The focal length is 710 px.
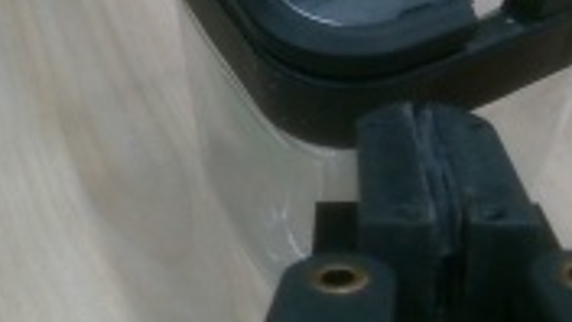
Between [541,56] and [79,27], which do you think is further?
[79,27]

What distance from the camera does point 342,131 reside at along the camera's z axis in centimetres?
9.6

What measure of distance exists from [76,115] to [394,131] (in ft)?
0.48

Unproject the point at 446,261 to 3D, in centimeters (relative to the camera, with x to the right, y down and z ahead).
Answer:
(1.8, 1.1, 7.8)

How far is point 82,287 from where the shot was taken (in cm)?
17.9

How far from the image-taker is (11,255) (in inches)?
7.29

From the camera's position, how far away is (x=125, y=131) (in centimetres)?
21.1

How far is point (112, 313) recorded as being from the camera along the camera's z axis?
174mm

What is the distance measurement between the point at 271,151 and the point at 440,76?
3.1 cm

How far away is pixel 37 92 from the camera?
0.22m

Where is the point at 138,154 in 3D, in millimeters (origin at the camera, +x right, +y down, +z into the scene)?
(-41, -2, 205)

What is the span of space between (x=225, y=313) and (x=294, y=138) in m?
0.08

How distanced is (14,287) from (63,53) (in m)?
0.08

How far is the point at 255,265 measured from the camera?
0.592ft

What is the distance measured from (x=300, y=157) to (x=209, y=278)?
83 mm

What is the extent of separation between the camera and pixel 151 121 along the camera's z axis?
213mm

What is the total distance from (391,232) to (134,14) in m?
0.19

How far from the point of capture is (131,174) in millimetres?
201

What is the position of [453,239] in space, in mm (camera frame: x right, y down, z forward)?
(19, 9, 78)
